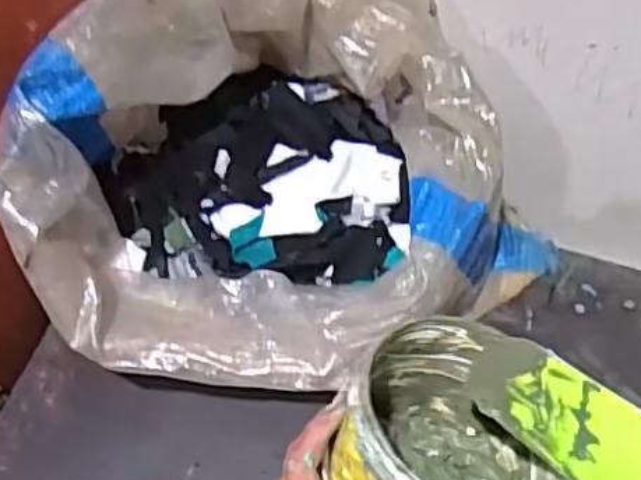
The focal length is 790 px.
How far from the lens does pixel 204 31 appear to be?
0.714 m

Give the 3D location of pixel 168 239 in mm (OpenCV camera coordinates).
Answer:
(-149, 2, 783)

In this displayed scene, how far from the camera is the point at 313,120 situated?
0.853 m

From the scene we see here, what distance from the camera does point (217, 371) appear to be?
67.7cm

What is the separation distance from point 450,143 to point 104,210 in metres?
0.319

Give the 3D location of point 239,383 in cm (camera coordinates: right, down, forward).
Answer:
(-7.0, 12.5, 67.5)

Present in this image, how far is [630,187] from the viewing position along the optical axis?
907 mm

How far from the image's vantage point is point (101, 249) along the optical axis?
0.789 meters

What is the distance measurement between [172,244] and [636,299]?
1.550 feet

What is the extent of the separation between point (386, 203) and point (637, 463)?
463mm

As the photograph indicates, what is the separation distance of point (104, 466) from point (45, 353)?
13.6 cm

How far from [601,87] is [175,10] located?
413 mm

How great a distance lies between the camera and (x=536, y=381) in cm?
39.2

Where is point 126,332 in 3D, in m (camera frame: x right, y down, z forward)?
(-0.169, 0.083, 0.690)

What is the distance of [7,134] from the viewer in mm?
621

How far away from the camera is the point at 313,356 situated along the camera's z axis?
2.236 ft

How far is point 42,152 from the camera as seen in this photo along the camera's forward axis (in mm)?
633

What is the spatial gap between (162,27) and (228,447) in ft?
1.228
